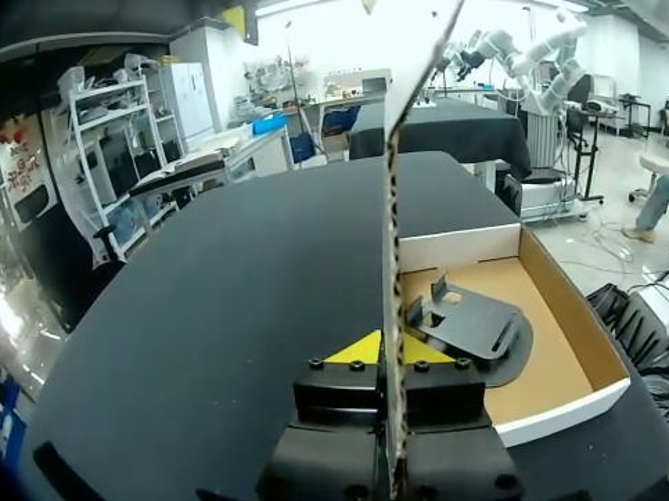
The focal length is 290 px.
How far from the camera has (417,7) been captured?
3.130 meters

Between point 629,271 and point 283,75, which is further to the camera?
point 283,75

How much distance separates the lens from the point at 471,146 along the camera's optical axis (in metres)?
1.040

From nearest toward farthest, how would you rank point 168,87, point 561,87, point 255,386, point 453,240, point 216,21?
point 255,386, point 453,240, point 561,87, point 168,87, point 216,21

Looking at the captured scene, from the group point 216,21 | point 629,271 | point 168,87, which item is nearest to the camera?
point 629,271

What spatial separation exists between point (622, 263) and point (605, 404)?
64.61 inches

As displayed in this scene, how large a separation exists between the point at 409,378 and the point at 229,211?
0.581 meters

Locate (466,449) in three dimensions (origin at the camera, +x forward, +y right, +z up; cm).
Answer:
(5.6, 3.0, -5.1)

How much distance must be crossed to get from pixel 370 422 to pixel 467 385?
0.095 feet

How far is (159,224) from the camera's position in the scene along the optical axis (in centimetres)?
301.2

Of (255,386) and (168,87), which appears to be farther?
(168,87)

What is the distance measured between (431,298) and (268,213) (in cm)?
36.1

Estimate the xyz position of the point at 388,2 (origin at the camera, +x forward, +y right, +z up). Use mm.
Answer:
(3155, 611, 3725)

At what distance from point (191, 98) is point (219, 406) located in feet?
13.962

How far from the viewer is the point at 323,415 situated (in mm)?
76

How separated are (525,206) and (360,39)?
3.743 m

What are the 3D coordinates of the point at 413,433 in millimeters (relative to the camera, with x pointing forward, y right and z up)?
(65, 19, -50)

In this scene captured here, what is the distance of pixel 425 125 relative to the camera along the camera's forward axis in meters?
1.025

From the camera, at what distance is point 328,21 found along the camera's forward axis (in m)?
3.464

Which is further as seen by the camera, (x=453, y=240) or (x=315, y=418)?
(x=453, y=240)

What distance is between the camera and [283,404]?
0.667 feet

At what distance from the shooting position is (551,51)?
808 mm

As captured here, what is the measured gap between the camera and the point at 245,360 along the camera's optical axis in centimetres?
24.9
